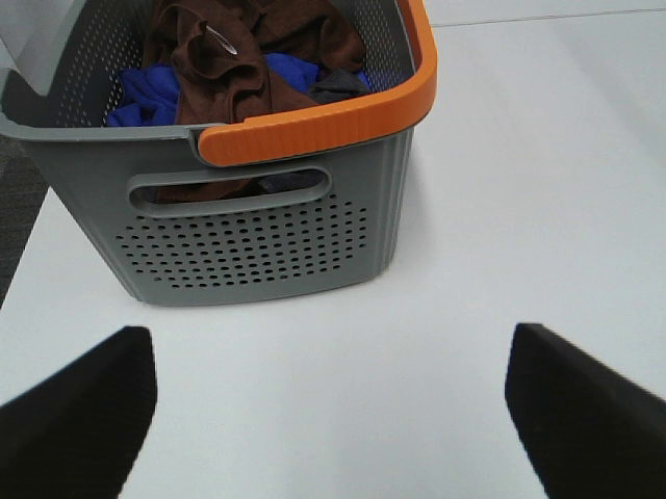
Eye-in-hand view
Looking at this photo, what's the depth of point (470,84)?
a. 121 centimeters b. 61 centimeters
b
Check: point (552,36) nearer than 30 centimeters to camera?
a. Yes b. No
b
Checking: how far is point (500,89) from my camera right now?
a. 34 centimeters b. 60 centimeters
b
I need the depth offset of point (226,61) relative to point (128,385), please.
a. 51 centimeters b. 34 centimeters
b
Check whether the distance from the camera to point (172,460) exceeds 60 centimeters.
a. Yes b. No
b
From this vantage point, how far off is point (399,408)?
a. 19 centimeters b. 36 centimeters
b
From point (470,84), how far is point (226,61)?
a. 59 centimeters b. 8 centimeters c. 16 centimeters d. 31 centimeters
d
